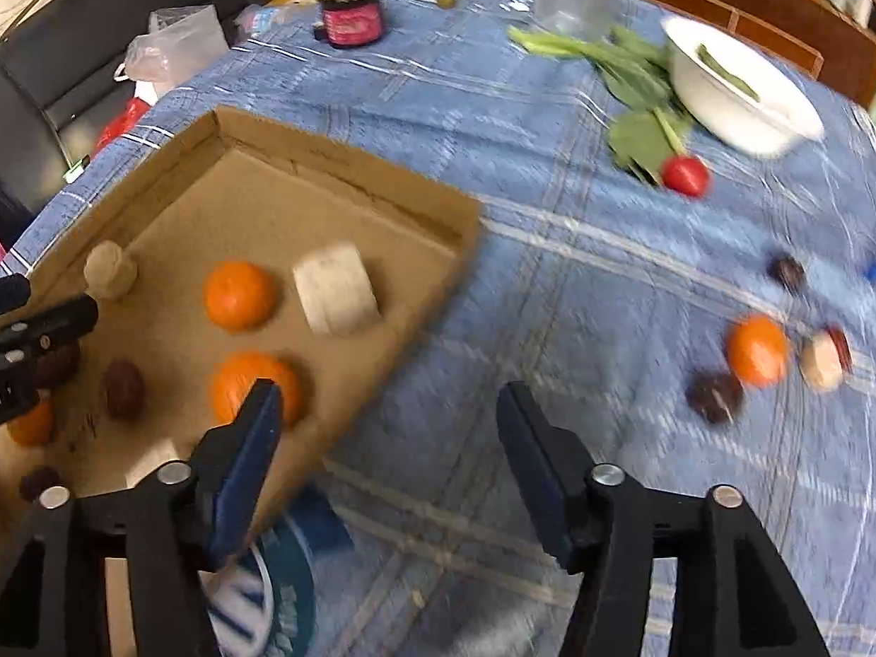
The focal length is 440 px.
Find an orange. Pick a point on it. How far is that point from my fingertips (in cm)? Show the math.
Where the fingertips would meet: at (391, 393), depth: about 12.9 cm
Orange: at (241, 295), depth: about 18.7 cm
Forward = object depth - fingertip depth = 18.7 - 12.9 = 5.8 cm
Right of the fingertips: about -6.7 cm
Down from the fingertips: about -2.7 cm
Total distance = sqrt(forward^2 + right^2 + down^2) = sqrt(5.8^2 + (-6.7)^2 + (-2.7)^2) = 9.3 cm
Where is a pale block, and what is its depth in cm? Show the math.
Location: (336, 288)
Edges: (321, 250), (349, 334)
Span in the image = sqrt((349 - 321)^2 + (334 - 250)^2) = 89 px
Actual span: about 3.8 cm
Depth = focal length * actual span / span in the image = 440 * 3.8 / 89 = 18.8 cm
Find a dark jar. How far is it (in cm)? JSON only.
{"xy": [353, 13], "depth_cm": 33.6}
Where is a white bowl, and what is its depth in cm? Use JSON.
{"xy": [742, 97], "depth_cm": 19.3}
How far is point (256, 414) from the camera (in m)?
0.10
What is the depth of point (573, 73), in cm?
29.9
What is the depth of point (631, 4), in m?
0.39
